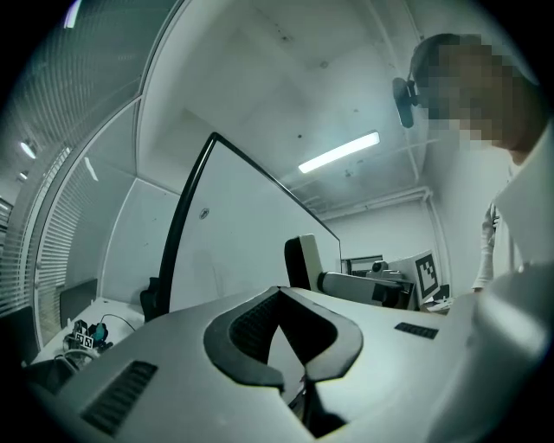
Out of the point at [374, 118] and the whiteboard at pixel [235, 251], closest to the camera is the whiteboard at pixel [235, 251].
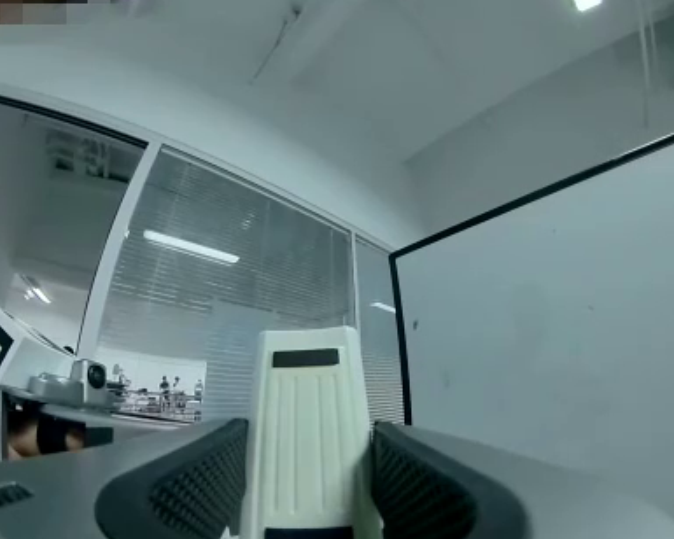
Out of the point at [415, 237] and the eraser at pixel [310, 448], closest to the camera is the eraser at pixel [310, 448].
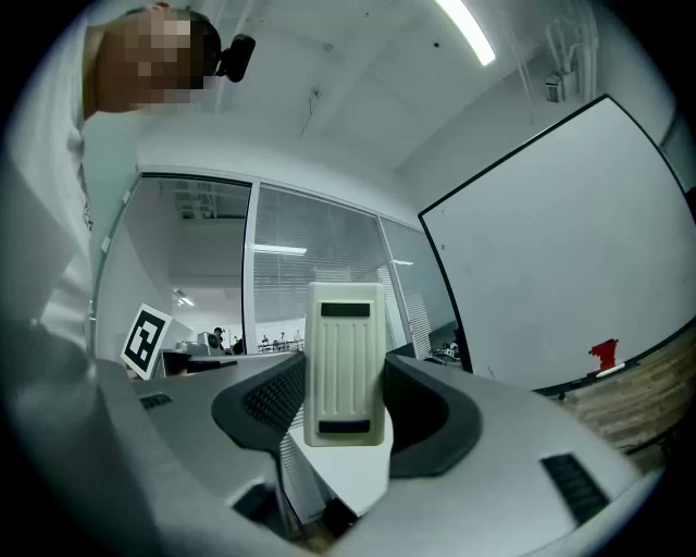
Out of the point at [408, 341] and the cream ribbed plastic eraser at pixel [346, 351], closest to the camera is the cream ribbed plastic eraser at pixel [346, 351].
